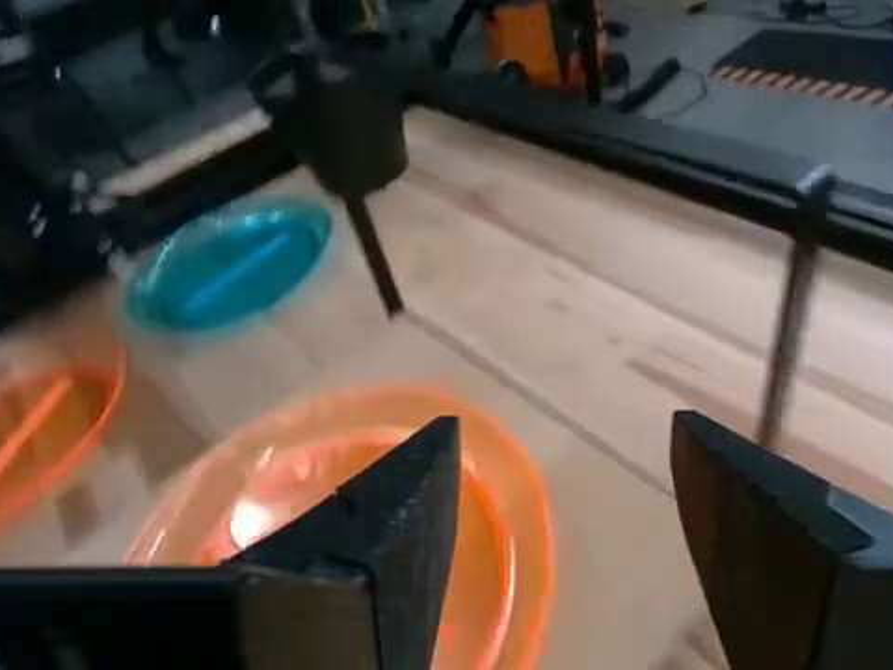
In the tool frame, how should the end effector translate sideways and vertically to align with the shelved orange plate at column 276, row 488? left by 10.6 cm, then down by 8.7 cm
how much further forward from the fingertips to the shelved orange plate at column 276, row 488 ~11.1 cm
